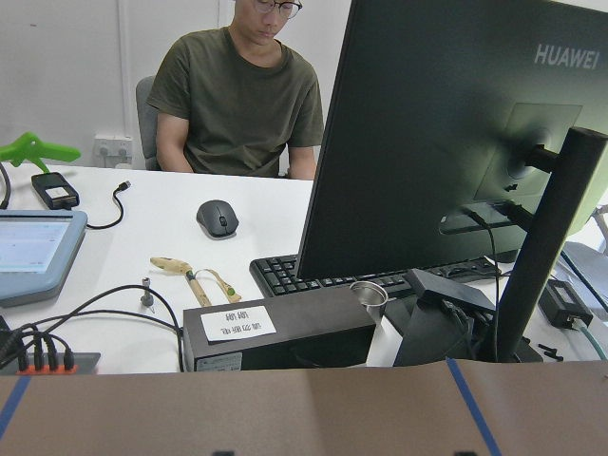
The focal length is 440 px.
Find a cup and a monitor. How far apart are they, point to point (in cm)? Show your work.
Cup: at (370, 294), depth ≈ 65.0 cm
Monitor: at (450, 89), depth ≈ 42.3 cm
Gap across the image ≈ 23.6 cm
Depth gap = 65.0 - 42.3 = 22.7 cm
Distance = √(gap across the image² + depth gap²) = √(23.6² + 22.7²) = 32.7 cm
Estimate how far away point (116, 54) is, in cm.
196.6
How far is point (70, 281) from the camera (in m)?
0.645
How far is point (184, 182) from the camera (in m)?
0.981
